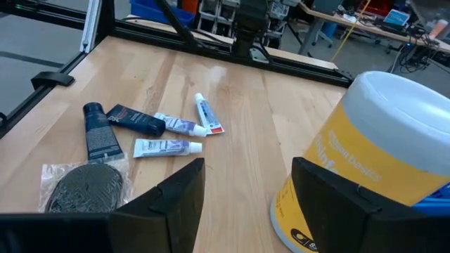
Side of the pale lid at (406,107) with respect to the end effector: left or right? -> right
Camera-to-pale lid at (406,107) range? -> about 171 millimetres
